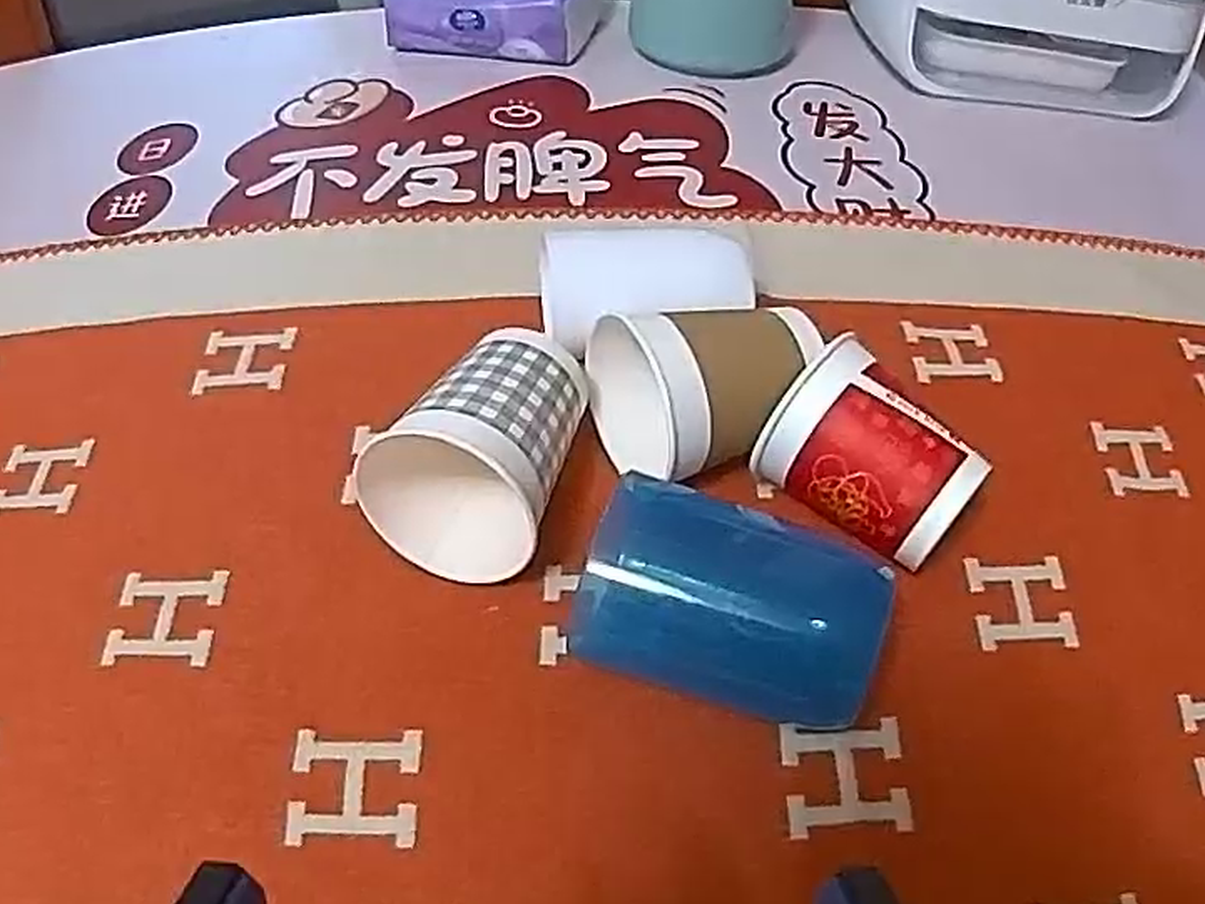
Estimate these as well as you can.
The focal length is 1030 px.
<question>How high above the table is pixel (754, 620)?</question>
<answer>About 52mm.</answer>
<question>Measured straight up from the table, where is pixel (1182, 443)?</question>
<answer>About 0mm.</answer>
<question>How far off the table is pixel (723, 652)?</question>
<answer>About 43mm.</answer>
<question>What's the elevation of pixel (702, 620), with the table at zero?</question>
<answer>About 51mm.</answer>
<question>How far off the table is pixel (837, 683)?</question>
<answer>About 36mm.</answer>
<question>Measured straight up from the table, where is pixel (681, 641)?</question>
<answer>About 43mm.</answer>
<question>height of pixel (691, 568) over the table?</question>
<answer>About 61mm.</answer>
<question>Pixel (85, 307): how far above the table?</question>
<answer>About 0mm.</answer>
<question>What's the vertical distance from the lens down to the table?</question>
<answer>About 339mm.</answer>
